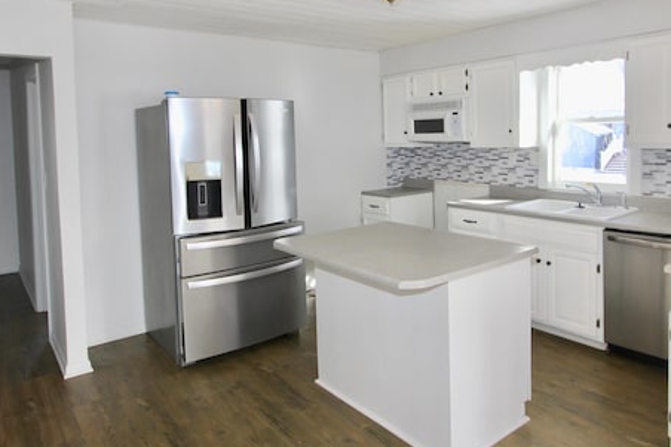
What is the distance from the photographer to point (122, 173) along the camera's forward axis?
3.90m

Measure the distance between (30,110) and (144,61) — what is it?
1105mm

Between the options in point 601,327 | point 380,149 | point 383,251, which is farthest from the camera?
point 380,149

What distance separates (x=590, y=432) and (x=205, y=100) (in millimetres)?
2814

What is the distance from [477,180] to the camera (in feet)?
15.5

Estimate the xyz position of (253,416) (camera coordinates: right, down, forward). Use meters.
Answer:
(-0.42, 0.99, 2.90)

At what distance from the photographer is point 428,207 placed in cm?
511

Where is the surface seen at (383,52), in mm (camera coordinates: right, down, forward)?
(468, -1650, 5204)

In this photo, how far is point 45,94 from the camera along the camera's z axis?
343 cm

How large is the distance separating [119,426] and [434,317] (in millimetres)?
1714

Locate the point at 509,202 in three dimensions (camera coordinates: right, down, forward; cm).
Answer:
(134, -16, 413)

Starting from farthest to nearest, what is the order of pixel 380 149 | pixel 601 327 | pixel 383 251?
pixel 380 149, pixel 601 327, pixel 383 251

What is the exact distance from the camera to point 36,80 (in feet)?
11.9

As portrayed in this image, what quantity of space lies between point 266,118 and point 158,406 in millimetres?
1873

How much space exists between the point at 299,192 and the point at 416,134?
1174mm

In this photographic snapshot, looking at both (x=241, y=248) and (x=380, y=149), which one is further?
(x=380, y=149)

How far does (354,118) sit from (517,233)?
2.05 meters

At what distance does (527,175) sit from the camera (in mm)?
4265

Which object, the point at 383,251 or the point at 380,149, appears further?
the point at 380,149

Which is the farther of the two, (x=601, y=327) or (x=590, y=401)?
(x=601, y=327)

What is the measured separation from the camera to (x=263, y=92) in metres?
4.52

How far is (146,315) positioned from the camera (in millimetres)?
4107

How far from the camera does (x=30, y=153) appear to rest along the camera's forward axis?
14.3ft
